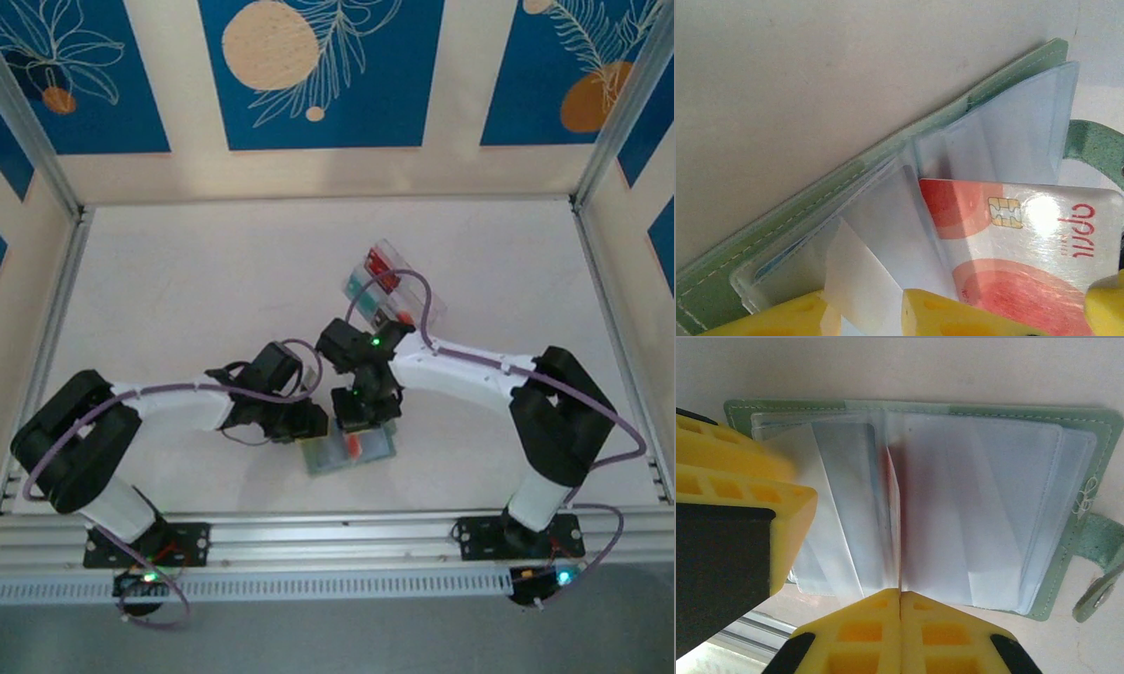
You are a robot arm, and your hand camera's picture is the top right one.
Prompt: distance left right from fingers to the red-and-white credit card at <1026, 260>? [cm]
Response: Close to 4.9 centimetres right.

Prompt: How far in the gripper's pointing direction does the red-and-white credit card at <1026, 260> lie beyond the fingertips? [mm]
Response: 10 millimetres or so.

